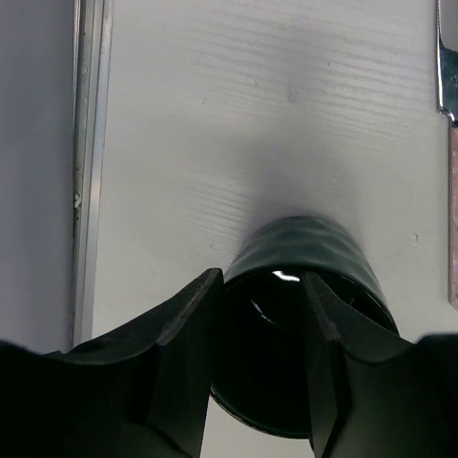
**In the image, which direction should the dark green cup located at (259, 385) be nudged to increase its distance from the knife located at (454, 13), left or right?**
Left.

**If you spun the picture half a turn, which of the knife located at (454, 13) or the dark green cup located at (259, 385) would sit lower in the frame?**
The knife.

**Placing cropped thumbnails of the knife located at (454, 13) and the dark green cup located at (259, 385) side by side in their original left-to-right order, which would be at the right end, the dark green cup located at (259, 385) or the knife located at (454, 13)?**
The knife.

